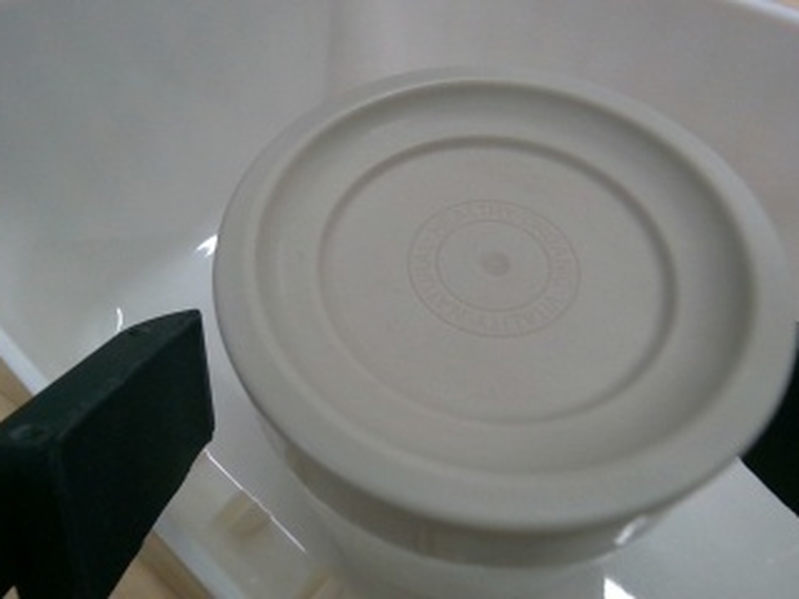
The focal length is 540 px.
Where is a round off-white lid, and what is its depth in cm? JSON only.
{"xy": [503, 293], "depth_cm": 7.8}
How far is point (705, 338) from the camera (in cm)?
7.1
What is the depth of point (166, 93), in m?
0.150
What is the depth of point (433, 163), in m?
0.092
